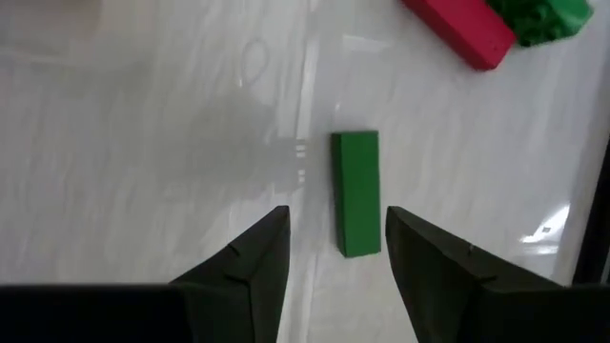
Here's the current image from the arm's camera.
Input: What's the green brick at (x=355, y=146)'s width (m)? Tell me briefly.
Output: Around 0.026 m across.
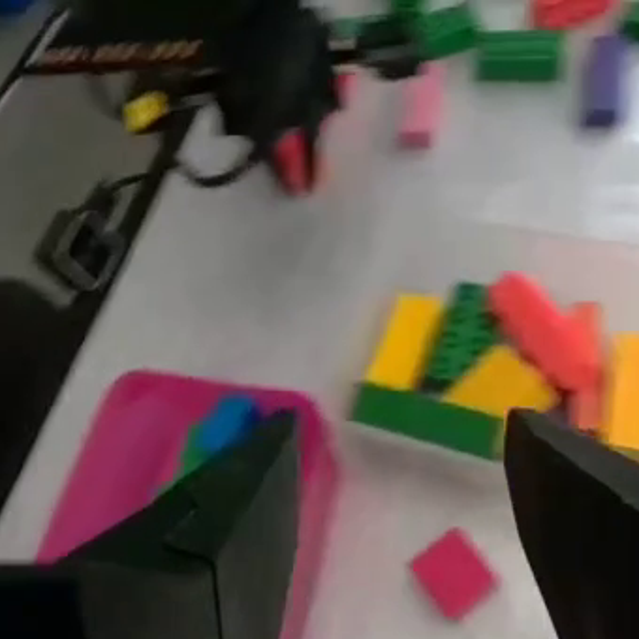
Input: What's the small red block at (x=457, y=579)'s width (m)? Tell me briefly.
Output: Around 0.028 m across.
